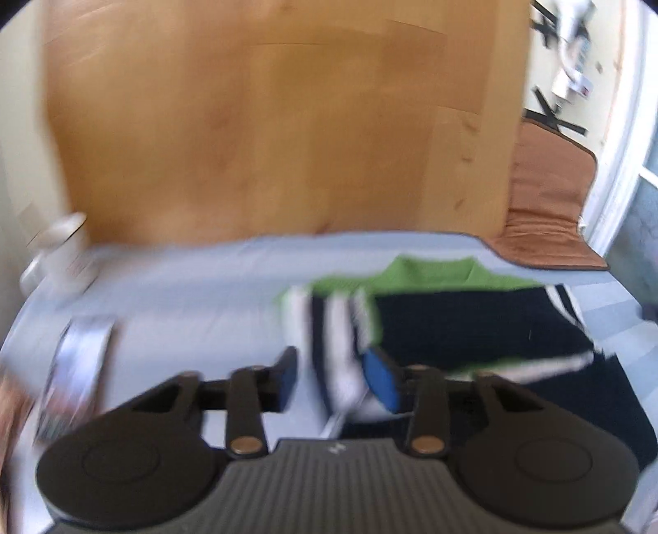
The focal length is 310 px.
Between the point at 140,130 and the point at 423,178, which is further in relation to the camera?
the point at 423,178

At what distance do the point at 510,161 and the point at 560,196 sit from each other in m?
0.18

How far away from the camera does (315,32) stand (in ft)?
0.91

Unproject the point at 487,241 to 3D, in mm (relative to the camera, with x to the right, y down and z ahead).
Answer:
(258, -69, 481)

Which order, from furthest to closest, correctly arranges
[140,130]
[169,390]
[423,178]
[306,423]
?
[423,178], [140,130], [306,423], [169,390]

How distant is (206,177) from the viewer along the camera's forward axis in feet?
1.17

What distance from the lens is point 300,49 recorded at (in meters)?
0.29

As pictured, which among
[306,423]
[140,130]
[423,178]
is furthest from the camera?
[423,178]

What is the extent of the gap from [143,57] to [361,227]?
0.40 m

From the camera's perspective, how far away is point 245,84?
30.4cm

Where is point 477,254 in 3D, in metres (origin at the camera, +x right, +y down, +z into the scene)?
(0.217, -0.043, 0.438)

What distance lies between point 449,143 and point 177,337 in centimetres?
43.4

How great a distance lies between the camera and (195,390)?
81 millimetres

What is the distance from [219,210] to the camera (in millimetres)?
385

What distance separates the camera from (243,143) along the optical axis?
1.135 ft

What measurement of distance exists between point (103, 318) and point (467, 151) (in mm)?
529

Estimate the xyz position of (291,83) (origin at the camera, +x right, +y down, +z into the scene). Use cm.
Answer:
(-5.5, -24.4, 31.8)

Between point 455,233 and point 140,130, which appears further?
point 455,233

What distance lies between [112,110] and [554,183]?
748 mm

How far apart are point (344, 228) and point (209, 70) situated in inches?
11.62

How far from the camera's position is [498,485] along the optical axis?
0.141ft

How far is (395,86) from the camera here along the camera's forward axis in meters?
0.34
